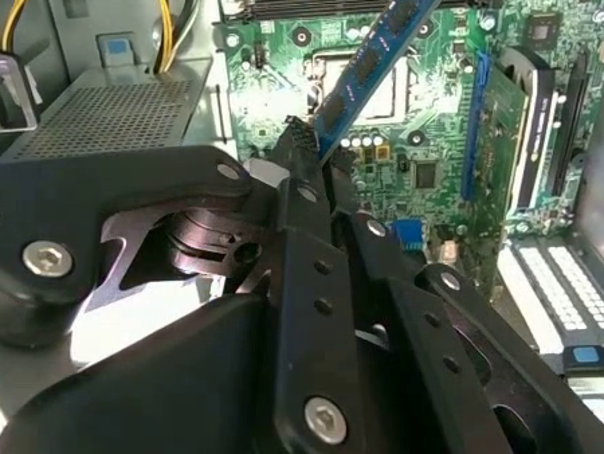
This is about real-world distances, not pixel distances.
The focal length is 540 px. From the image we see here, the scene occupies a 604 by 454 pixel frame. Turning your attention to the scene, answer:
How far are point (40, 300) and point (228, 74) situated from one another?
0.960 ft

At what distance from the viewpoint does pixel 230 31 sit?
32.1 cm

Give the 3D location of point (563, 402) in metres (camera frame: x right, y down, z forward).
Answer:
(0.045, 0.030, 0.095)

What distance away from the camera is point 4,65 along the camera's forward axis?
0.192 metres

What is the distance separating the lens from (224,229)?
4.45 inches

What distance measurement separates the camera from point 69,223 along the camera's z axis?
7.8 cm

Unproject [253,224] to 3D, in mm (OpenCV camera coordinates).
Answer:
(-11, -1, 117)

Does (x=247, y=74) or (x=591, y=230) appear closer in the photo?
(x=247, y=74)

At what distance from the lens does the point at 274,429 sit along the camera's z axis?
63 mm

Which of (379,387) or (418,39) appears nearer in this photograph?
(379,387)

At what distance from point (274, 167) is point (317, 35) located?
0.213m

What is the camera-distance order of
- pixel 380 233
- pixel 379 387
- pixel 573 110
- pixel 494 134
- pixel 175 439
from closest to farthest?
pixel 175 439, pixel 379 387, pixel 380 233, pixel 494 134, pixel 573 110

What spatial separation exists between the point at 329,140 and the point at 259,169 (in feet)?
0.097

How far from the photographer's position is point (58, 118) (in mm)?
270

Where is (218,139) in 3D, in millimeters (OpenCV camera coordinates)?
(-59, -61, 366)

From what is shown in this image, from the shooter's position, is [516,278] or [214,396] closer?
[214,396]

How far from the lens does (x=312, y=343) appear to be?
0.250 ft

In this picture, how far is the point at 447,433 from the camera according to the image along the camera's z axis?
0.073 meters

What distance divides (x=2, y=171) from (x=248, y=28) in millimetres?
267

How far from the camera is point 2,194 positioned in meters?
0.075

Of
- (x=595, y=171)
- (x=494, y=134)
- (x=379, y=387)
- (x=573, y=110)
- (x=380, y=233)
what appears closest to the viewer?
(x=379, y=387)

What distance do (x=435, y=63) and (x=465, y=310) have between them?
26.1 cm

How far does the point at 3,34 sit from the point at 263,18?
0.145m
